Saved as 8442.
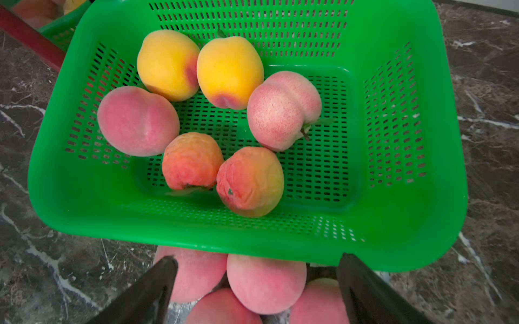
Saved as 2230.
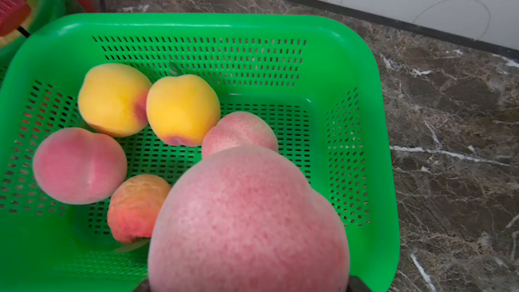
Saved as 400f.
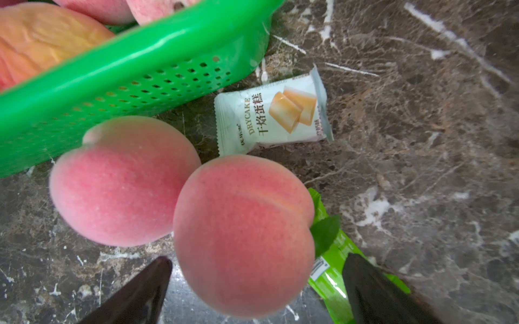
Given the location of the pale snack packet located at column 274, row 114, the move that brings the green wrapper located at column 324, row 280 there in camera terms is 0.033 m to the left, 0.106 m up and 0.011 m forward.
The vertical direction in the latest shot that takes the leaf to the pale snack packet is up.
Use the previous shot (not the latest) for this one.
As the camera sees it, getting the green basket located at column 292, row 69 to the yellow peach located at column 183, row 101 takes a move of 0.124 m to the left, 0.047 m down and 0.046 m back.
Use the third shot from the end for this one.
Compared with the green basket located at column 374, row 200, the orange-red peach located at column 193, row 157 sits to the left in the photo.
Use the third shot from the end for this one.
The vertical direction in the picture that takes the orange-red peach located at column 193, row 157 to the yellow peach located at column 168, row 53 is up.
